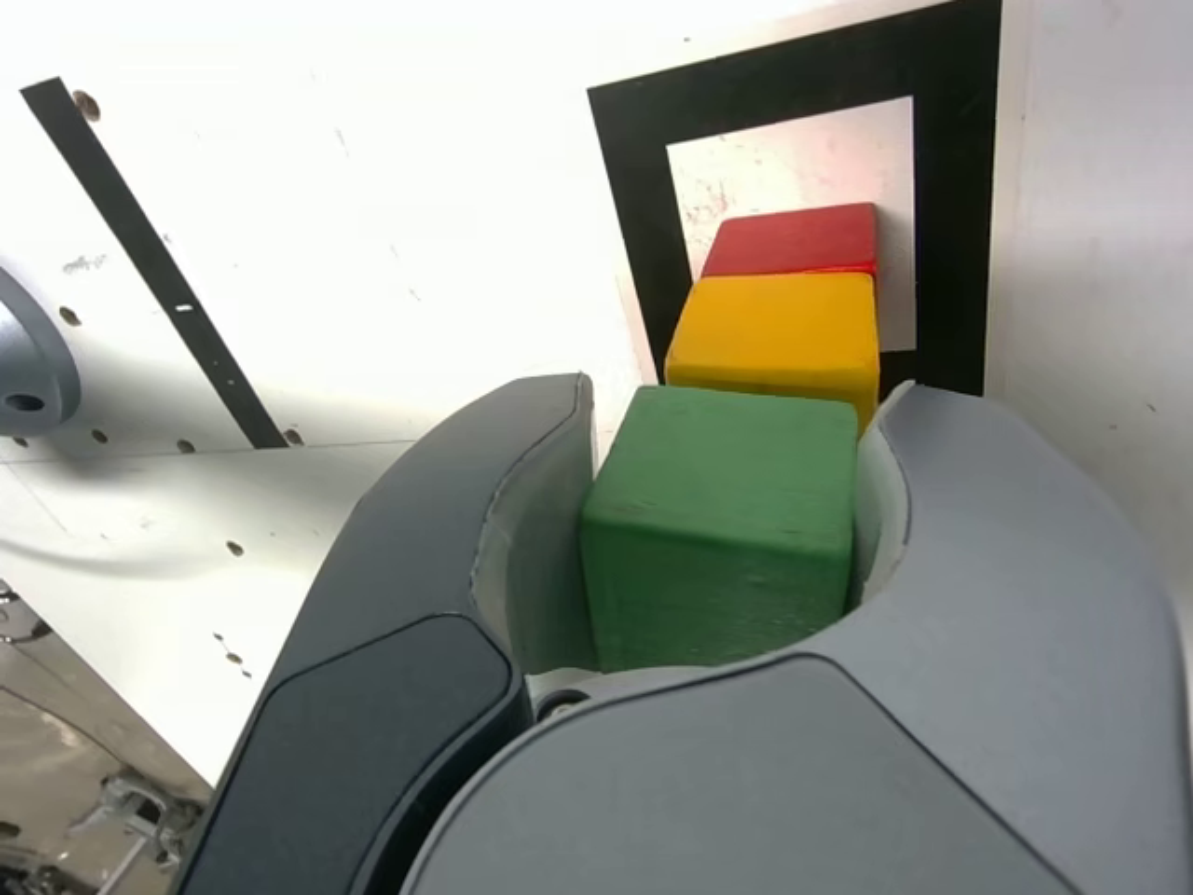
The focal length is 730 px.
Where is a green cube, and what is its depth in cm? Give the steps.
Pixel: (718, 508)
Opposite edges: (582, 525), (850, 538)
Size in pixels = √((850 − 582)² + (538 − 525)²) = 268 px
True size ≈ 3.8 cm
Distance = focal length × true size / size in pixels = 730 × 3.8 / 268 = 10.4 cm
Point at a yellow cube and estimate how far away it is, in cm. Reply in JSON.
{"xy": [785, 334], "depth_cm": 14.6}
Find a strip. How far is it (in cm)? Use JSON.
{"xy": [47, 97], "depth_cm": 23.8}
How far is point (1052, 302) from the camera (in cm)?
19.5
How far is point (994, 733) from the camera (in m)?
0.055
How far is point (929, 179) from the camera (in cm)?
18.5
